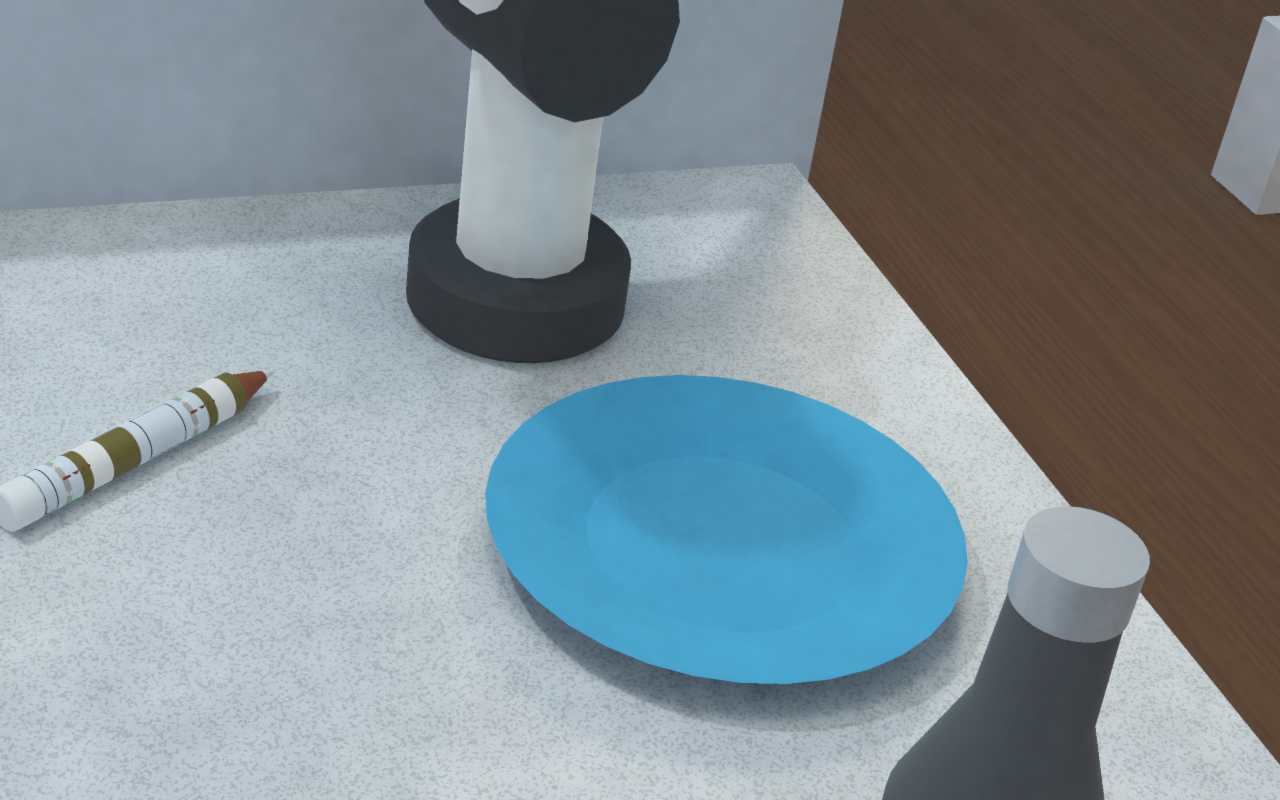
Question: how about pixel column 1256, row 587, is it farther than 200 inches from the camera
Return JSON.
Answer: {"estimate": false}

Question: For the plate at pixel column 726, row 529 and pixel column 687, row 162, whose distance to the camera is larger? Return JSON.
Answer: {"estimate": "pixel column 687, row 162"}

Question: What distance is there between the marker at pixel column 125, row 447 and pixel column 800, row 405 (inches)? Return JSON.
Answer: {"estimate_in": 11.6}

